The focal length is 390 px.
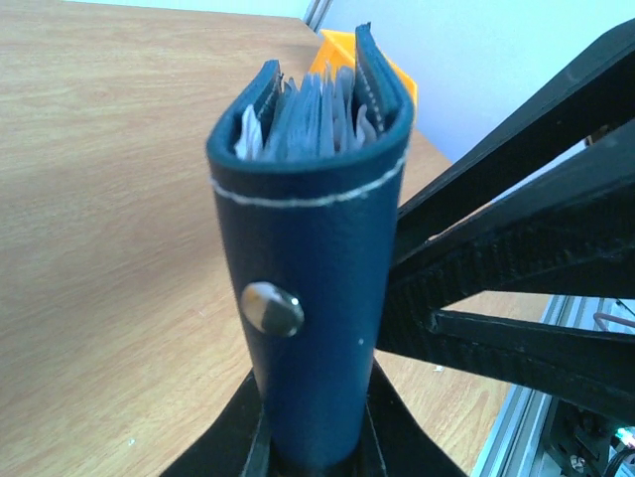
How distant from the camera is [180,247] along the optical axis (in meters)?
0.346

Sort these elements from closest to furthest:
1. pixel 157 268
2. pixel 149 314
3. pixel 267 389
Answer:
pixel 267 389 → pixel 149 314 → pixel 157 268

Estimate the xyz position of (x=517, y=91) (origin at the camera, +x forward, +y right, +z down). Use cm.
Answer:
(63.9, 33.7, -23.8)

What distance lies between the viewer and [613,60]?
0.078m

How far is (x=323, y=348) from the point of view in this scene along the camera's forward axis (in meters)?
0.050

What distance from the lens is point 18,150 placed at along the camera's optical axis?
333mm

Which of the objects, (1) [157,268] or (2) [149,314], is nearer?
(2) [149,314]

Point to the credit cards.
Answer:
(308, 109)

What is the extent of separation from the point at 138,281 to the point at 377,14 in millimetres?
684

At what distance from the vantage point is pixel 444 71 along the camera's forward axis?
70.0cm

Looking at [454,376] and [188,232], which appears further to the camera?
[454,376]

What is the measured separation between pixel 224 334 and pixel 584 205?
29.7 centimetres

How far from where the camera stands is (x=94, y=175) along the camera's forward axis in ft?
1.156

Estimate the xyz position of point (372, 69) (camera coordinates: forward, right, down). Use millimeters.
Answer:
(61, 9, -26)

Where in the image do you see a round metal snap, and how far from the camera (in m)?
(273, 307), 0.046 m

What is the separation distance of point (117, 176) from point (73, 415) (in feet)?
0.692

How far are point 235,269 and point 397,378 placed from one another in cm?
35.3

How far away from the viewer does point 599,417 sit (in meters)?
0.432

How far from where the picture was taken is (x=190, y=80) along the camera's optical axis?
504mm
